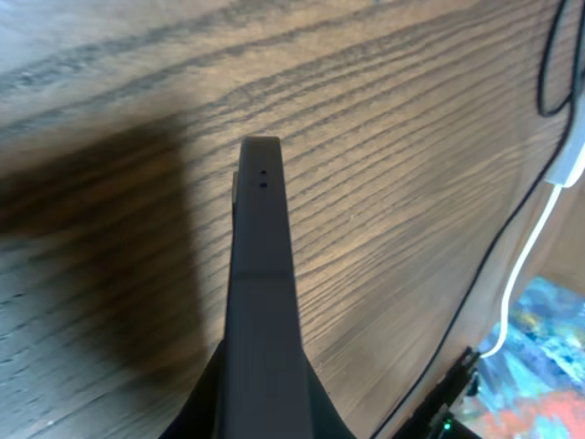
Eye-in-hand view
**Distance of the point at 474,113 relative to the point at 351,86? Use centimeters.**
~12.9 centimeters

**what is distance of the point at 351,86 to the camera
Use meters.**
~0.146 meters

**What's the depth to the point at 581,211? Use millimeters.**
~842 millimeters

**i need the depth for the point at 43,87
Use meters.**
~0.075 meters

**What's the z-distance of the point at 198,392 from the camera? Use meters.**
~0.068 meters

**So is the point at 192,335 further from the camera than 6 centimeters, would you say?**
Yes

